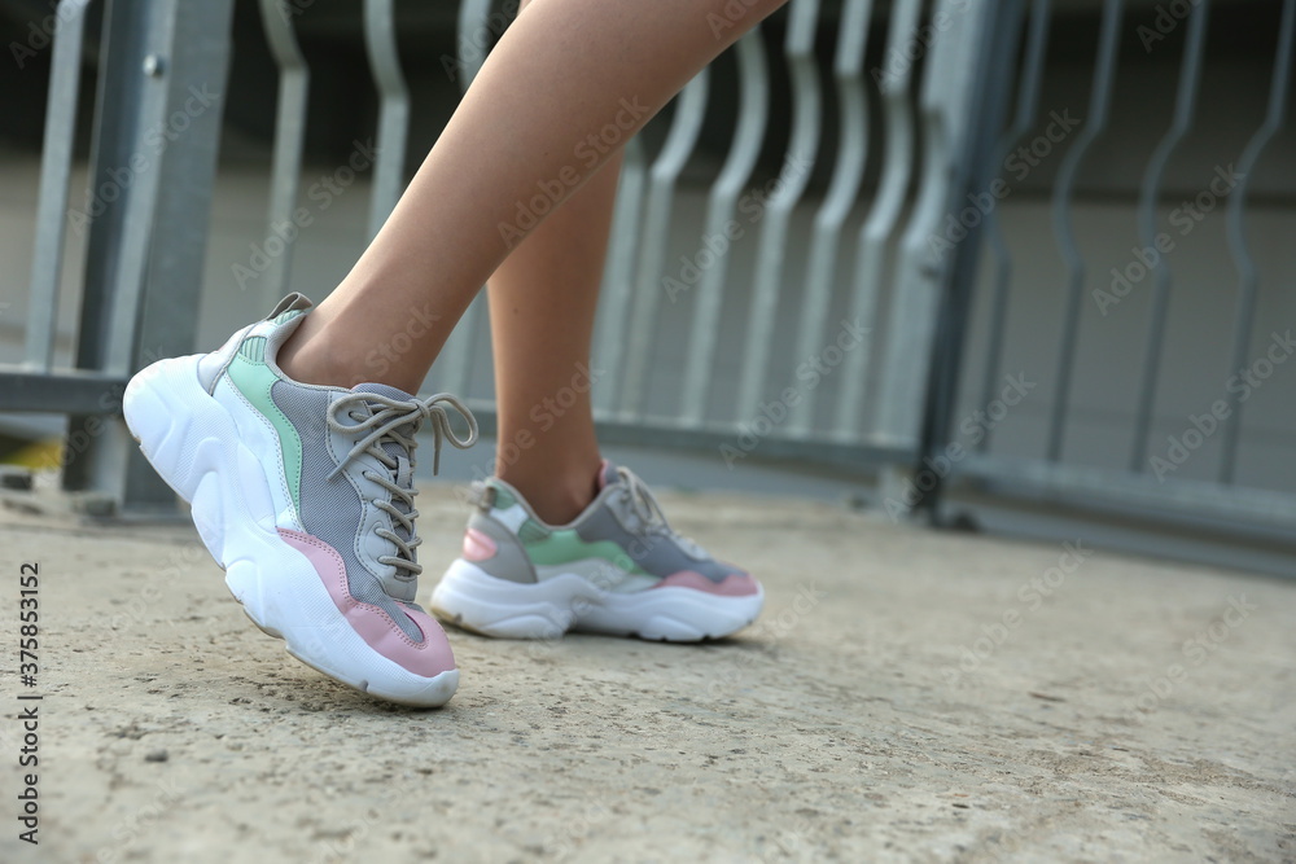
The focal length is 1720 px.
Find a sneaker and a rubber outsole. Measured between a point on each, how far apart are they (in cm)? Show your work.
Sneaker: pixel (306, 504), depth ≈ 97.0 cm
Rubber outsole: pixel (253, 534), depth ≈ 96.4 cm
Difference across the image ≈ 3.3 cm
Depth difference = 97.0 - 96.4 = 0.6 cm
Straight-line distance = sqrt(difference across the image^2 + depth difference^2) = sqrt(3.3^2 + 0.6^2) = 3.4 cm
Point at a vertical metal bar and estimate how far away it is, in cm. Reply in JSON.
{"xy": [723, 218], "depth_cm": 207.8}
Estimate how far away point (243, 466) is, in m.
0.978
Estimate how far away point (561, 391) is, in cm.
118.5
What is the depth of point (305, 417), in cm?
97.5
